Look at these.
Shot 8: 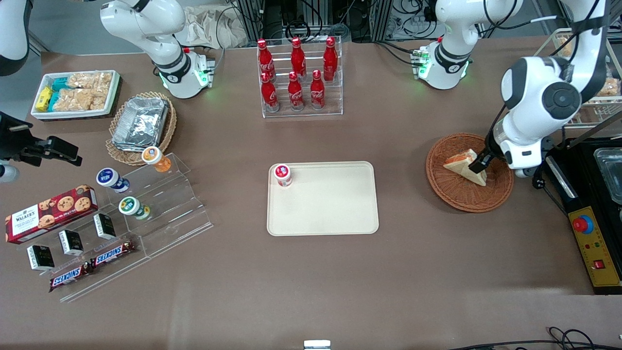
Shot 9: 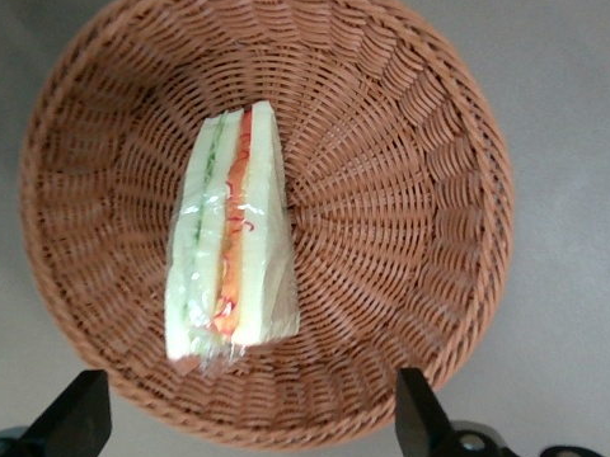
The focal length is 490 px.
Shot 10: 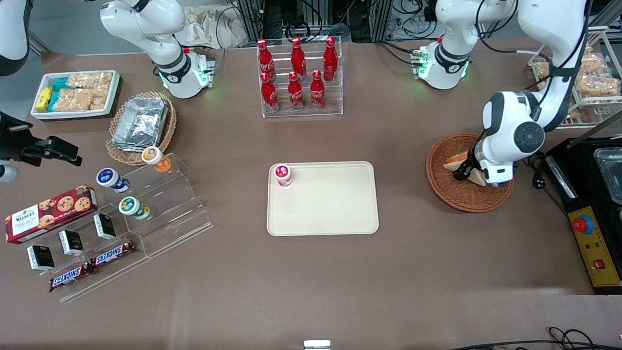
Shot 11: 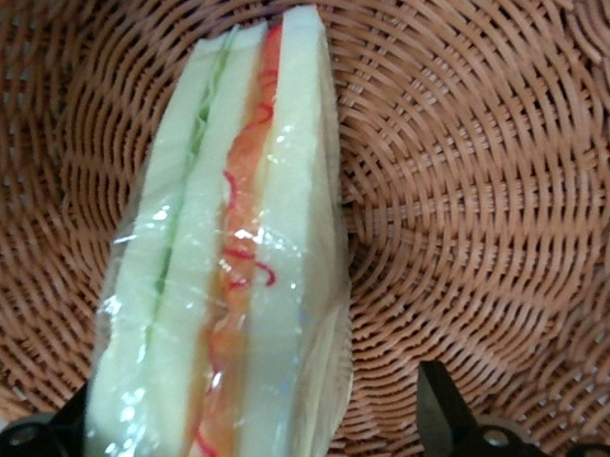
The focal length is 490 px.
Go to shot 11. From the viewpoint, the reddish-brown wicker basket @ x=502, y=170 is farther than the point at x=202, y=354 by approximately 0.059 m.
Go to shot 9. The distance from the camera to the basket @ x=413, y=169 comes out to 0.311 m.
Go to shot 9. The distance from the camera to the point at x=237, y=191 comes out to 0.260 m.
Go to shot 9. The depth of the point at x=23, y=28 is 0.336 m.
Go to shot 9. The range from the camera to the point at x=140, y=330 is 0.347 m.
